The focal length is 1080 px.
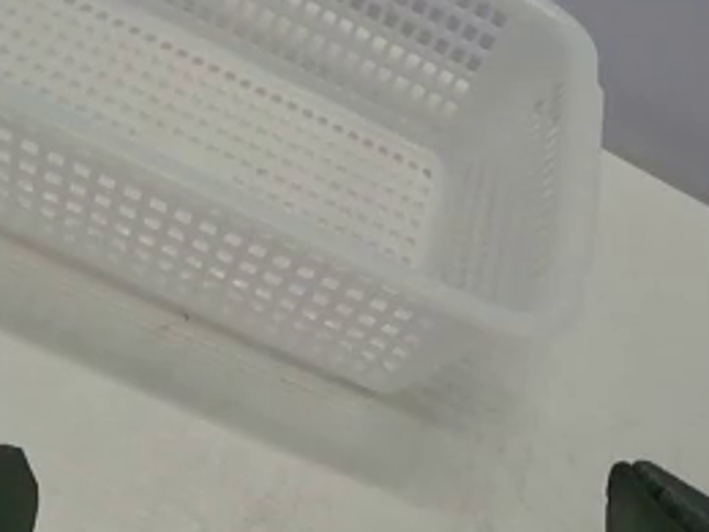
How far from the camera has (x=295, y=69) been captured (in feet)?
2.088

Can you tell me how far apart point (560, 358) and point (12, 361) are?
0.915 ft

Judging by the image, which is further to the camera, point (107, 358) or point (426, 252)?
point (426, 252)

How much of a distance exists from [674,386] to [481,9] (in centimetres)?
23.2

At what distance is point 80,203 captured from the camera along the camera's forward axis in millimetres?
432

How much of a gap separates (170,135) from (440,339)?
209mm

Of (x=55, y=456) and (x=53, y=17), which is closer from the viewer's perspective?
(x=55, y=456)

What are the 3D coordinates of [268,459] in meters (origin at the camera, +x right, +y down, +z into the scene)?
(-0.036, 0.081, 0.445)

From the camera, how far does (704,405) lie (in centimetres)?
58.3

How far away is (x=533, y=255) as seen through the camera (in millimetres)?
470

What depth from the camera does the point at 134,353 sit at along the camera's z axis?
0.455 metres

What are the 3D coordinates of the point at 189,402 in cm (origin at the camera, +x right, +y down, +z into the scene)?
(-6.9, 5.8, 45.0)

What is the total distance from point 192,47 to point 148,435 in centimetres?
27.0

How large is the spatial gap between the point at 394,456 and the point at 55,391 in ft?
0.488

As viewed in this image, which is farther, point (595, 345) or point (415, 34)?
point (415, 34)

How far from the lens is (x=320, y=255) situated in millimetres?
399

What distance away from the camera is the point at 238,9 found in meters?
0.625

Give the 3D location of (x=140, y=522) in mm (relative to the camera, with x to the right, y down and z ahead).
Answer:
(-82, 98, 402)

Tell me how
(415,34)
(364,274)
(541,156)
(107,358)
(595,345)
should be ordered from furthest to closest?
(415,34)
(595,345)
(541,156)
(107,358)
(364,274)

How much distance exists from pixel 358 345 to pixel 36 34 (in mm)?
259

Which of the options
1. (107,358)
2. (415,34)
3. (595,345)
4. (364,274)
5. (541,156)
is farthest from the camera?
(415,34)

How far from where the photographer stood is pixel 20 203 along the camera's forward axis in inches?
17.58

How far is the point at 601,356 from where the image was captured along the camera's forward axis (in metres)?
0.576
